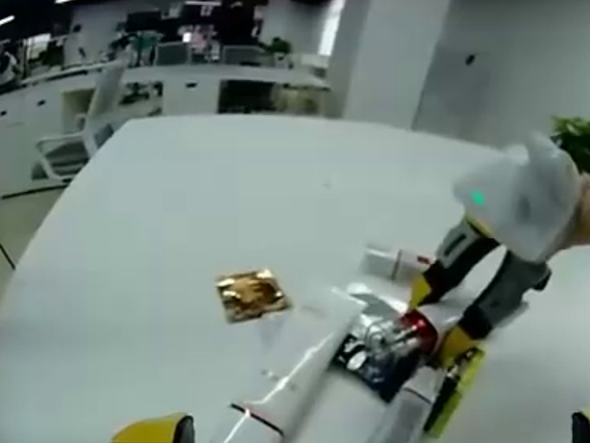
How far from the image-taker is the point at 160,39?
13.284ft

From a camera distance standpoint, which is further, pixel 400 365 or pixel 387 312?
pixel 387 312

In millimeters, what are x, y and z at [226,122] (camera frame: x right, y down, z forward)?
(-207, -287, 943)

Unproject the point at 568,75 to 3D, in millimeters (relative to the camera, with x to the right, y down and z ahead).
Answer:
(1958, -1249, 1797)

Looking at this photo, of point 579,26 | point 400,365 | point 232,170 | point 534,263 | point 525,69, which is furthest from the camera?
point 525,69

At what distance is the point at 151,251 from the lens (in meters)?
0.38

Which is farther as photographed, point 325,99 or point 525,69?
point 325,99

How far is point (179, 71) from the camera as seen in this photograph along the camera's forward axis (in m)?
2.38

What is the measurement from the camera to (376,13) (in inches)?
90.11

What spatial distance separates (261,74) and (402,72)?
1.17 m

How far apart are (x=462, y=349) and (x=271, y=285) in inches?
7.85

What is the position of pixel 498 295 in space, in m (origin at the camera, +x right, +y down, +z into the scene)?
(0.154, 0.054, 0.220)

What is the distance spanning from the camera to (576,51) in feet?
5.54

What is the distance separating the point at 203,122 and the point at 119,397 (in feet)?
2.75

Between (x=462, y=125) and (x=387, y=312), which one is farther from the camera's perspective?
(x=462, y=125)

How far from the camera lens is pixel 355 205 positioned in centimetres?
53.9

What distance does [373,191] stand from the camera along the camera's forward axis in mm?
600

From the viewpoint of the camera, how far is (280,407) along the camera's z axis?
198 mm

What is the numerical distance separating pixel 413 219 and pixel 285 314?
302 mm

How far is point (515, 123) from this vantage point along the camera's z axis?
2.33 meters

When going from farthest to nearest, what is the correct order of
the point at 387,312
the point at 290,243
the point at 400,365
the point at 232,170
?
the point at 232,170
the point at 290,243
the point at 387,312
the point at 400,365

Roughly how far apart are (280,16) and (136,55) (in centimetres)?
229.6

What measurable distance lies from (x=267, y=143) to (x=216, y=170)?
211 millimetres
